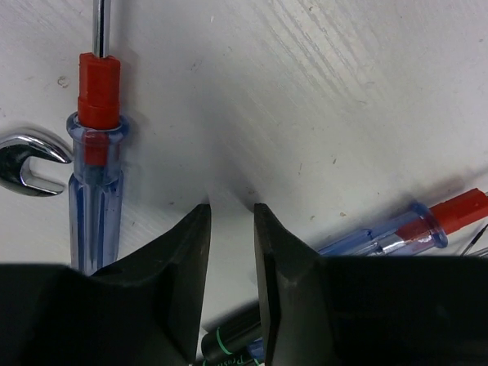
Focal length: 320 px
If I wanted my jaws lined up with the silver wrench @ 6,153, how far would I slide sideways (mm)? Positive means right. -84
